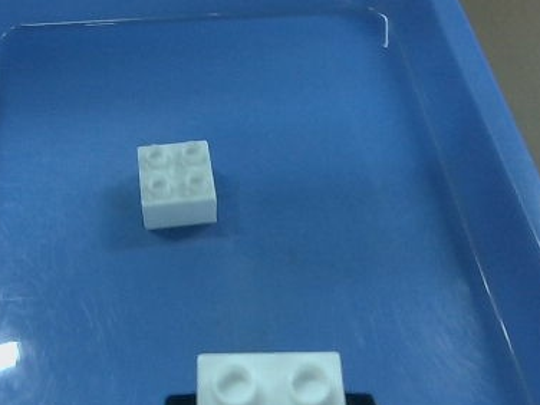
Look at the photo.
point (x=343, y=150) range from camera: 32.8 centimeters.
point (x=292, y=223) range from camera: 30.2 centimeters.
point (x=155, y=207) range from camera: 27.9 centimeters.
